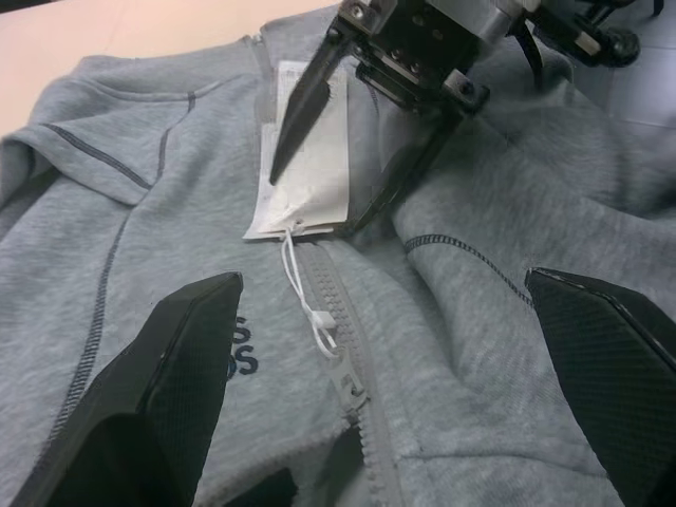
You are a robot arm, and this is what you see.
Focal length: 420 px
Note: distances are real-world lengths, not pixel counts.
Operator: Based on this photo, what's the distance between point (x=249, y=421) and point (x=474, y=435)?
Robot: 72mm.
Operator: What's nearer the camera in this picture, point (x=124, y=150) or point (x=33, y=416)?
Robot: Point (x=33, y=416).
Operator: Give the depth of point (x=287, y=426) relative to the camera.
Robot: 138mm.
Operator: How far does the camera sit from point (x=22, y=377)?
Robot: 156mm.
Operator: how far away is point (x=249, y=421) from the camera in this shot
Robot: 139mm.
